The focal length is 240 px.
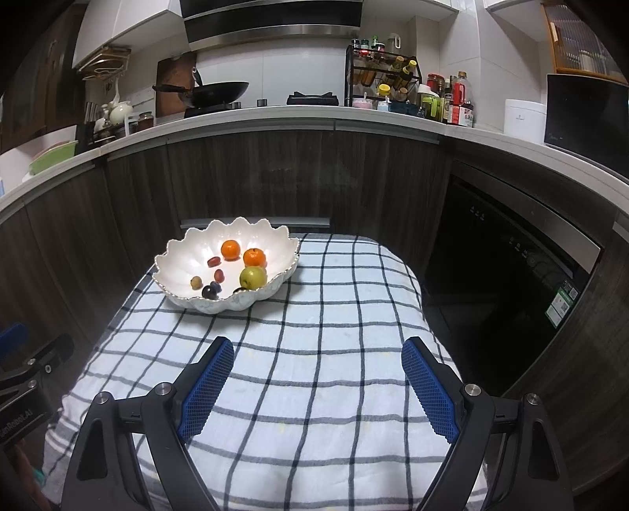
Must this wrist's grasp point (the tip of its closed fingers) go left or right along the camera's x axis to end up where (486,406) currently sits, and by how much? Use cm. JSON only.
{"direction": "right", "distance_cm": 5.6}

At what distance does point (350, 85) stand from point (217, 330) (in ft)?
3.573

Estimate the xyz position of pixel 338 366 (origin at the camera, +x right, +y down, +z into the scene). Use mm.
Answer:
(28, 128, 306)

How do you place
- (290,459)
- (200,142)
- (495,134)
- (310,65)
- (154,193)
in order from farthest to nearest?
(310,65) → (154,193) → (200,142) → (495,134) → (290,459)

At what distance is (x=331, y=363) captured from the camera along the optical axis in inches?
12.26

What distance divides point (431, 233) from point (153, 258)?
1203 millimetres

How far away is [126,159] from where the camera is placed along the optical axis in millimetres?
662

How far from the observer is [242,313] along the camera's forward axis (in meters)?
0.387

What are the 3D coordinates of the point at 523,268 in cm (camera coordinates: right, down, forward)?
(44.5, -0.5, 38.3)

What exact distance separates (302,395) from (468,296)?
0.593 metres

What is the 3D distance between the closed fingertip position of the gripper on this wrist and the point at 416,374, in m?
0.057

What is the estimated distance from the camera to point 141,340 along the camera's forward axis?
0.313 m

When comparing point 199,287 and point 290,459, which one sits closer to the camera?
point 290,459

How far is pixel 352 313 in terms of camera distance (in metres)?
0.394

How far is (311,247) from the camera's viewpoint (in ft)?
1.857

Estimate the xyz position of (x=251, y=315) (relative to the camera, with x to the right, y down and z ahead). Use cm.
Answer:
(-11.0, 7.4, 38.6)

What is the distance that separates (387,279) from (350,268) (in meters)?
0.080

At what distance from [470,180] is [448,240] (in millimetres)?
233

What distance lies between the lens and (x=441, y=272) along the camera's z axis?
2.605ft

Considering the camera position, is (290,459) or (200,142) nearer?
(290,459)

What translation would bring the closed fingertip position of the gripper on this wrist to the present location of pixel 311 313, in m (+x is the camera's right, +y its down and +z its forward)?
(-0.011, 0.033, 0.266)

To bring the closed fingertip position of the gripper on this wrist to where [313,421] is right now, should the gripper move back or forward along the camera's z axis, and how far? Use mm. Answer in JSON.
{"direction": "forward", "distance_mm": 110}

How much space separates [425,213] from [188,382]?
2.962 ft

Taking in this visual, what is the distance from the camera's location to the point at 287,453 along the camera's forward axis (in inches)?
8.06

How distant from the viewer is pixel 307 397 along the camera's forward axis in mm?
267

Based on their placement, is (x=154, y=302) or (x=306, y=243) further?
(x=306, y=243)

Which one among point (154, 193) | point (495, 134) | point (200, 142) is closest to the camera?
point (495, 134)
